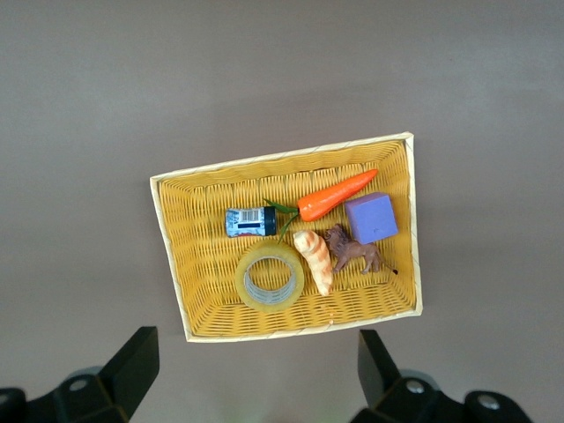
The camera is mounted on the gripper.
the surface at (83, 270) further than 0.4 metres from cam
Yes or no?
yes
